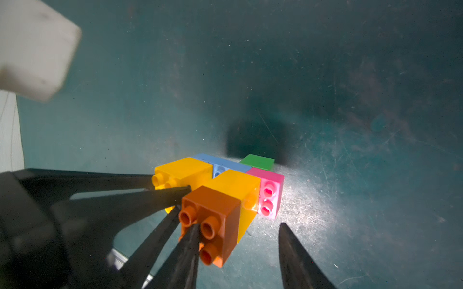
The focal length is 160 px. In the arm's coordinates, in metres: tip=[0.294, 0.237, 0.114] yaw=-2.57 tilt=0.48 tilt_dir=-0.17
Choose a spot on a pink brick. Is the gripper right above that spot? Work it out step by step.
Pink brick: pixel (272, 180)
Where the gripper would land: (235, 234)
Offset right in the image ≈ 0.015 m
Offset up in the image ≈ 0.019 m
Image right, in the arm's axes = (cos(yaw), sin(yaw)) = (cos(-2.57), sin(-2.57)) = (-0.841, -0.541)
Image up, in the arm's axes = (-sin(yaw), cos(yaw)) = (0.541, -0.841)
Move = offset right × image right + offset up × image up = 0.015 × (-0.841, -0.541) + 0.019 × (0.541, -0.841) = (-0.002, -0.024) m
Goal = tip + move = (0.294, 0.237) + (-0.002, -0.024) = (0.292, 0.213) m
Length of the move = √((-0.002)² + (-0.024)²) = 0.024 m
Lined up (within 0.02 m)? 0.024 ≥ 0.02, so no
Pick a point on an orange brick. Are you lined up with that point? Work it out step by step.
Orange brick: pixel (211, 209)
Where the gripper would land: (235, 234)
Offset right in the image ≈ -0.010 m
Offset up in the image ≈ 0.017 m
Image right, in the arm's axes = (cos(yaw), sin(yaw)) = (cos(-2.57), sin(-2.57)) = (-0.841, -0.541)
Image up, in the arm's axes = (-sin(yaw), cos(yaw)) = (0.541, -0.841)
Move = offset right × image right + offset up × image up = -0.010 × (-0.841, -0.541) + 0.017 × (0.541, -0.841) = (0.018, -0.009) m
Goal = tip + move = (0.294, 0.237) + (0.018, -0.009) = (0.312, 0.228) m
Length of the move = √(0.018² + (-0.009)²) = 0.02012 m
Lined up (within 0.02 m)? 0.02012 ≥ 0.02, so no
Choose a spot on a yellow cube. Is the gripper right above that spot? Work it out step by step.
Yellow cube: pixel (240, 185)
Where the gripper would land: (235, 234)
Offset right in the image ≈ -0.004 m
Offset up in the image ≈ 0.019 m
Image right, in the arm's axes = (cos(yaw), sin(yaw)) = (cos(-2.57), sin(-2.57)) = (-0.841, -0.541)
Image up, in the arm's axes = (-sin(yaw), cos(yaw)) = (0.541, -0.841)
Move = offset right × image right + offset up × image up = -0.004 × (-0.841, -0.541) + 0.019 × (0.541, -0.841) = (0.014, -0.014) m
Goal = tip + move = (0.294, 0.237) + (0.014, -0.014) = (0.308, 0.223) m
Length of the move = √(0.014² + (-0.014)²) = 0.01980 m
Lined up (within 0.02 m)? 0.01980 < 0.02, so yes
